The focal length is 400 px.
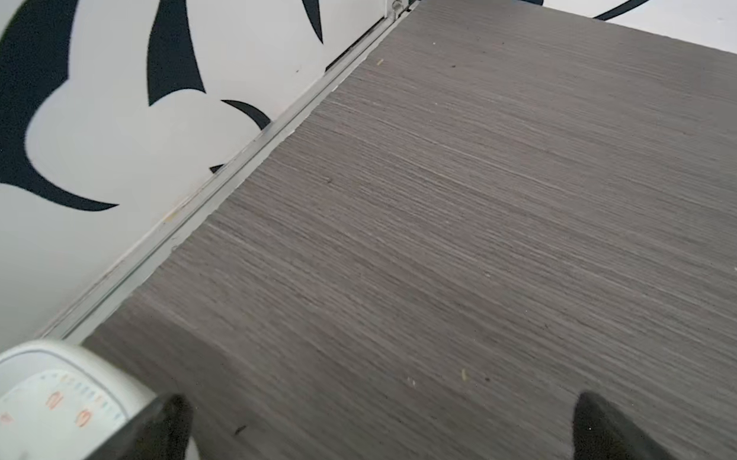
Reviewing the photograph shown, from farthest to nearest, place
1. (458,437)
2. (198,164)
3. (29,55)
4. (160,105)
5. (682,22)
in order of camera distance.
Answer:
(682,22) > (198,164) > (160,105) > (29,55) > (458,437)

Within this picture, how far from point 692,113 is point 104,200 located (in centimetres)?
41.4

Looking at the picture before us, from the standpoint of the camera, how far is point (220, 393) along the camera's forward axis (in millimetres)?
179

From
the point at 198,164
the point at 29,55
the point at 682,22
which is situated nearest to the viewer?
the point at 29,55

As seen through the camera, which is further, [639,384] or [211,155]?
[211,155]

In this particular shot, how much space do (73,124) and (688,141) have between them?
39.1cm

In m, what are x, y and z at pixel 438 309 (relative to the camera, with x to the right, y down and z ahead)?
(0.035, 0.036, 0.201)

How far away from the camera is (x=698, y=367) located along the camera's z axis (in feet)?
0.597

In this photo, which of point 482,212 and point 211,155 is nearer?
point 482,212

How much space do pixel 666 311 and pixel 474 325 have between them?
9.5 centimetres

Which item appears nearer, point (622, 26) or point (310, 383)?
point (310, 383)

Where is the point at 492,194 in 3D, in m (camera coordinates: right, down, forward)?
(0.077, -0.021, 0.243)

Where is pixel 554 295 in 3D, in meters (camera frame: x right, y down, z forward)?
(0.094, 0.030, 0.203)

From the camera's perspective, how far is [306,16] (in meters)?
0.348

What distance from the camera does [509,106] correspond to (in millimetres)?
293

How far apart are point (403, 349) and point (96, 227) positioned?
208 mm

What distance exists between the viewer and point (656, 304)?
19.9 centimetres

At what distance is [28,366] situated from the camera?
14.8 centimetres

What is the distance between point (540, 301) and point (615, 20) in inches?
13.04

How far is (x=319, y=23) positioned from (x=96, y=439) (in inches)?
13.54

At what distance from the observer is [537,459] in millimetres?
163

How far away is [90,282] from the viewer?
26.7cm

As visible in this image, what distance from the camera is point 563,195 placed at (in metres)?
0.243
